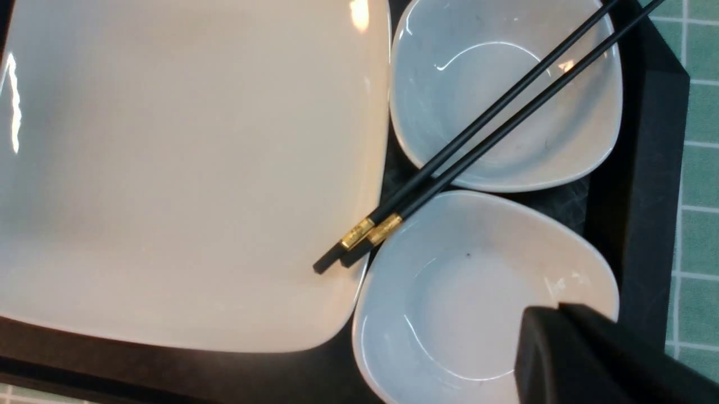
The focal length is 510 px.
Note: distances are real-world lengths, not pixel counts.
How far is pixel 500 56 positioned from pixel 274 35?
0.472 feet

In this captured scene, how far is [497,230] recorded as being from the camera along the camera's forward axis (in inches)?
11.79

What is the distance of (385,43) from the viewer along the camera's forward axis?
1.003 feet

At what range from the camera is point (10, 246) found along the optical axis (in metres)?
0.306

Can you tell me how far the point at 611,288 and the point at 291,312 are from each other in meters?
0.174

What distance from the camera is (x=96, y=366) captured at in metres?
0.303

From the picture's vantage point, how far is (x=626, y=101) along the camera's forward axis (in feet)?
0.988

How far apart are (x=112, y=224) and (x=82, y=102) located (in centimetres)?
8.3

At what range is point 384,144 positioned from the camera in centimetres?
30.2

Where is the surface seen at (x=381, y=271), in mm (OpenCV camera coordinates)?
(6, 34, 281)

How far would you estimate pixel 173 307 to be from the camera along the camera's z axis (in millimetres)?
304

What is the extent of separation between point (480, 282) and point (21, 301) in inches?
10.61

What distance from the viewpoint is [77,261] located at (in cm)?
31.1

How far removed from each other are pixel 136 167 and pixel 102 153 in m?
0.024

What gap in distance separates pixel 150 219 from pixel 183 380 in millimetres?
100

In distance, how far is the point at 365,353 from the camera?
269 mm

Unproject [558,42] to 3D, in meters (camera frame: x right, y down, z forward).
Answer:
(0.118, -0.106, 0.321)

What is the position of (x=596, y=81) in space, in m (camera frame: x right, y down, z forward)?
(0.133, -0.076, 0.300)
